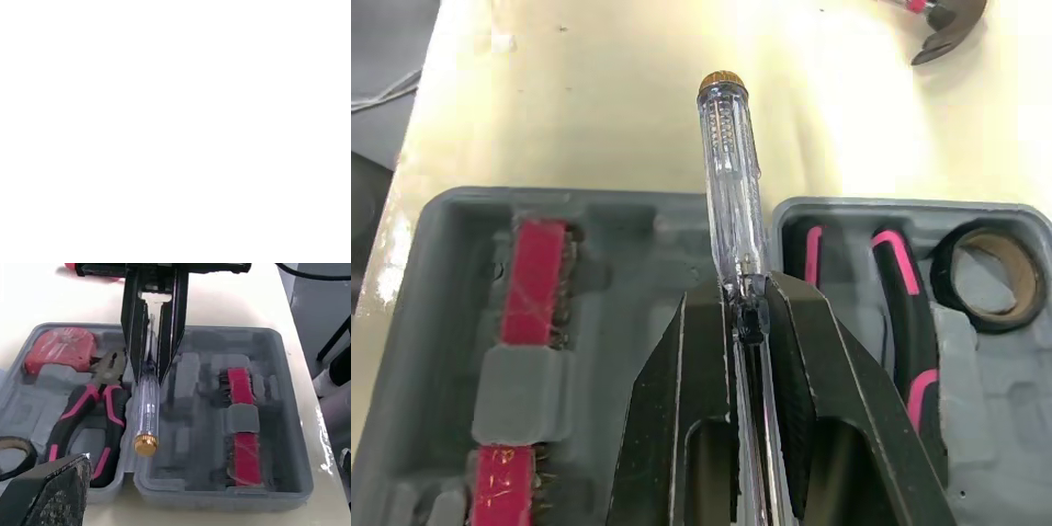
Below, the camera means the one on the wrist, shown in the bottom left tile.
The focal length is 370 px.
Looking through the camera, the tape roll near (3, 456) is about 27 centimeters away.
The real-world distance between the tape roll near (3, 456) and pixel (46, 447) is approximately 3 centimeters.
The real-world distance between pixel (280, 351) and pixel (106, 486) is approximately 19 centimeters.
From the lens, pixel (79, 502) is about 9 centimeters away.
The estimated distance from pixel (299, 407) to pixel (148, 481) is 15 centimeters.
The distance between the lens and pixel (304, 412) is 31 centimeters.
